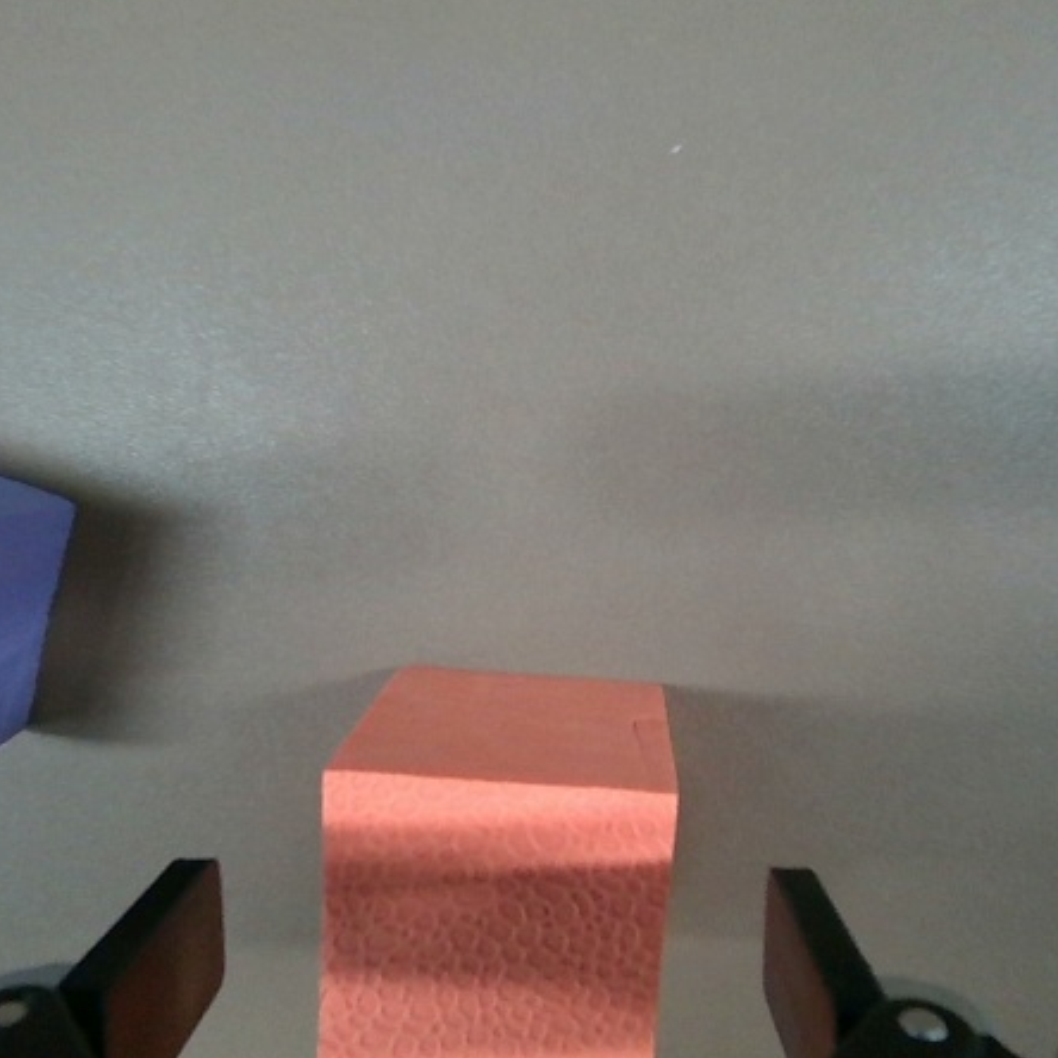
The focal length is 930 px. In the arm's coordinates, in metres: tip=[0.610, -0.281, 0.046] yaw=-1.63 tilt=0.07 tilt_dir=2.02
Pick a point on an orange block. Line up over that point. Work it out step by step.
Orange block: at (501, 806)
Spot straight below the gripper: (495, 914)
Error right in the picture: about 0.003 m
Error up in the picture: about 0.024 m
Picture right, in the arm's axes = (cos(yaw), sin(yaw)) = (cos(-1.63), sin(-1.63)) = (-0.059, -0.998)
Picture up, in the arm's axes = (-sin(yaw), cos(yaw)) = (0.998, -0.059)
Move = error right * picture right + error up * picture up = 0.003 * (-0.059, -0.998) + 0.024 * (0.998, -0.059) = (0.024, -0.004) m
New position = tip + move = (0.610, -0.281) + (0.024, -0.004) = (0.634, -0.285) m
Distance to move = sqrt(0.024^2 + (-0.004)^2) = 0.024 m
Already lined up (within 0.02 m)? 0.024 >= 0.02, so no
